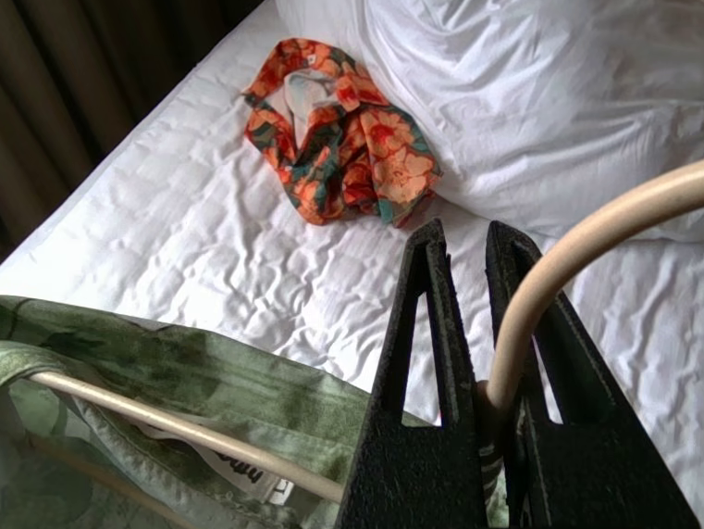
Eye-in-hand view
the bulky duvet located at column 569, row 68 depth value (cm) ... 82.6
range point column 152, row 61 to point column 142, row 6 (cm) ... 16.6
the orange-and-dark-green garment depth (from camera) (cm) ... 95.7
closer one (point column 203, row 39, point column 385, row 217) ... point column 385, row 217
